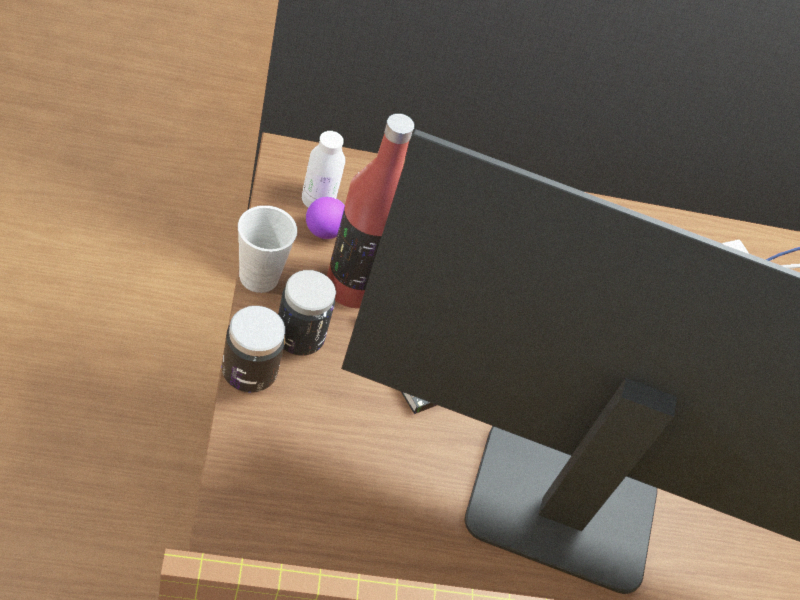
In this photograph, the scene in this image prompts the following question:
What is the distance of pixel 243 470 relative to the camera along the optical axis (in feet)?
4.128

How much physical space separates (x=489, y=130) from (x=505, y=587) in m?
0.865

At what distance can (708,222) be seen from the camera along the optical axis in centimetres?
166.4

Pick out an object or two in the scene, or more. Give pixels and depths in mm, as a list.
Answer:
- ball [324,217]: 1444 mm
- bottle [367,214]: 1285 mm

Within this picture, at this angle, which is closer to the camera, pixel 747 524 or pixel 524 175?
pixel 524 175

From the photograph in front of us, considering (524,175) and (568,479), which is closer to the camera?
(524,175)

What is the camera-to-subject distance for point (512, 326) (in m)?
1.091

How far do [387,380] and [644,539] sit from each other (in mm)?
371

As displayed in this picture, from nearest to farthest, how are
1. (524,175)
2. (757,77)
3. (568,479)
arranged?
(524,175) < (568,479) < (757,77)

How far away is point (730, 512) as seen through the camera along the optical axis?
4.005ft

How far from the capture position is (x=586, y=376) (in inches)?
43.93

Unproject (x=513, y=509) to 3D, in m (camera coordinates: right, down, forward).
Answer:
(0.134, 0.247, 1.290)

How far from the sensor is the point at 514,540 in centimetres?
126.6

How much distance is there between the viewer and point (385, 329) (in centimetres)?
115.5

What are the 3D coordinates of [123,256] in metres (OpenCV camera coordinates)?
(-0.556, -0.087, 2.198)

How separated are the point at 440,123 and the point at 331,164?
442 millimetres

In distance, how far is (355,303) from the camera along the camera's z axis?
1.420 meters

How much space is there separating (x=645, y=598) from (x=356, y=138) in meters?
0.944
